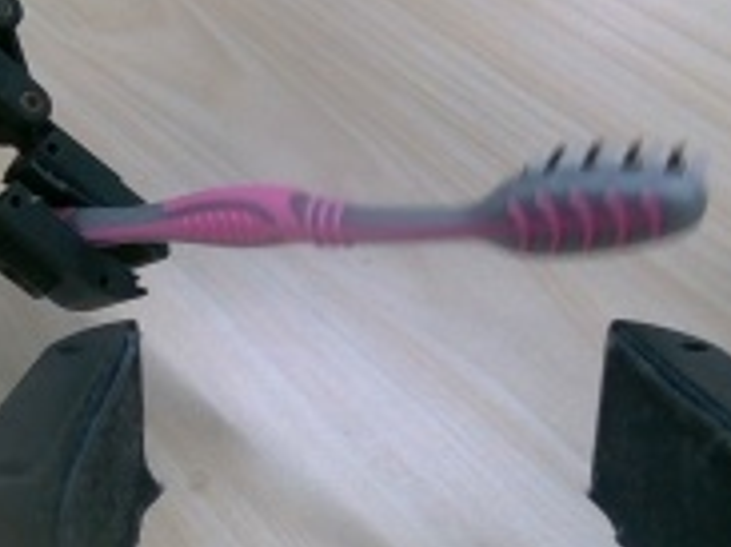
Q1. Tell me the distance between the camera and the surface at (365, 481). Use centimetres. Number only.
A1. 23.3

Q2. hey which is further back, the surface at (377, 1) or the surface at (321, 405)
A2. surface at (377, 1)

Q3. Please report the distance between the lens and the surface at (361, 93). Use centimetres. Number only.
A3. 31.4

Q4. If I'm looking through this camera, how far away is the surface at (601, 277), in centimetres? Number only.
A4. 26.2

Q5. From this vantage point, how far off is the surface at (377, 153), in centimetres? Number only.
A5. 29.8

